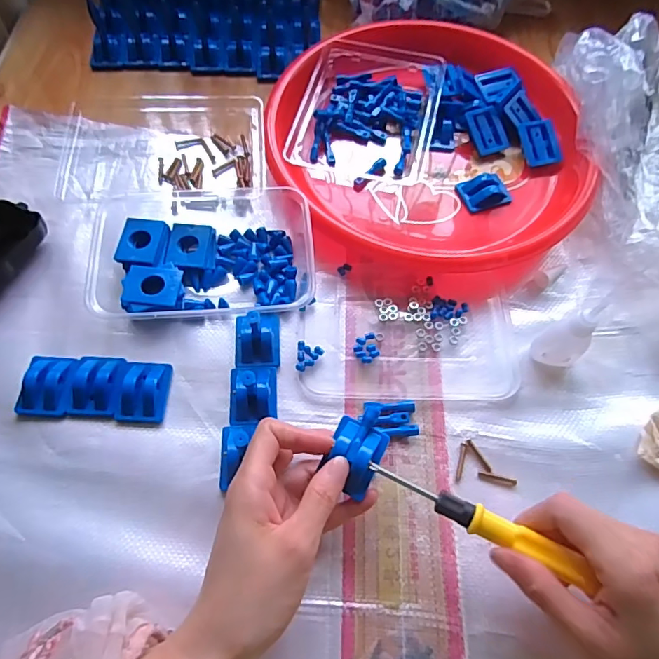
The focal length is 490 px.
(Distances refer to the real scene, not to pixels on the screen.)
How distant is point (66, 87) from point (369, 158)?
32.2 cm

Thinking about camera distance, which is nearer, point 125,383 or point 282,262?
point 125,383

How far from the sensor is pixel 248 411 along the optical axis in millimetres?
346

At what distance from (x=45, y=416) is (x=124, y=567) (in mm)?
120

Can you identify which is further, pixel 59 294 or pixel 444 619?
pixel 59 294

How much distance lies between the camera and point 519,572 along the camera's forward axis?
0.867ft

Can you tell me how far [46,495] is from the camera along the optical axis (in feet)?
1.05

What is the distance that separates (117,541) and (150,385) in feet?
0.34

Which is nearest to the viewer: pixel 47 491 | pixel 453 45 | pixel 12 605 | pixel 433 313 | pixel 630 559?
pixel 630 559

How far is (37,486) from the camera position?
323mm

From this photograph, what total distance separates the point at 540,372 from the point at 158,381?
0.29 m

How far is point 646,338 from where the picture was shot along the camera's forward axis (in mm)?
396

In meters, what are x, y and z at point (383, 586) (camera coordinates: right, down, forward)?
(0.034, 0.162, 0.307)

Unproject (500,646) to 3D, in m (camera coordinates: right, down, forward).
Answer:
(0.105, 0.194, 0.298)

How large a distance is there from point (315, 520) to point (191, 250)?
0.24 metres

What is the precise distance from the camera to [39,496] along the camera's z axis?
321mm

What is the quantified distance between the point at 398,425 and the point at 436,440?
1.18 inches

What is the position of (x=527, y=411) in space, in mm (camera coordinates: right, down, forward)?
(148, 61, 365)

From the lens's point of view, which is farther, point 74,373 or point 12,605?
point 74,373

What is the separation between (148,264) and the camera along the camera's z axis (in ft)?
1.26

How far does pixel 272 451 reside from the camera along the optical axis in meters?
0.29

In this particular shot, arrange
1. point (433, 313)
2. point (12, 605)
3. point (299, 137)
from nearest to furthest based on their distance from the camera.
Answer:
point (12, 605), point (433, 313), point (299, 137)

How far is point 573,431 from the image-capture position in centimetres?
35.8
